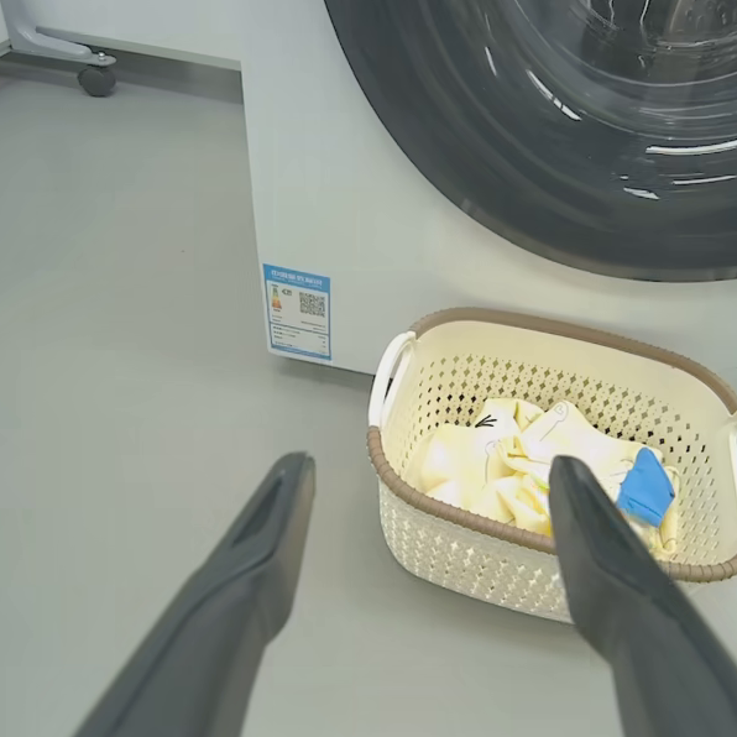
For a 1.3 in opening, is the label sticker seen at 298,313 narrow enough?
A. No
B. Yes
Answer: A.
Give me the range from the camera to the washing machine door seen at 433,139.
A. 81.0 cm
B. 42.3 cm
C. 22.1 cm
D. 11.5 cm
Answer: B.
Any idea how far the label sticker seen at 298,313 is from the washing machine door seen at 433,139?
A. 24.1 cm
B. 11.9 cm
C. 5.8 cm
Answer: A.
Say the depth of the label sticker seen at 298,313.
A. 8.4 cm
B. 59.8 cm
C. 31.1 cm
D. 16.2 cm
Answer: B.
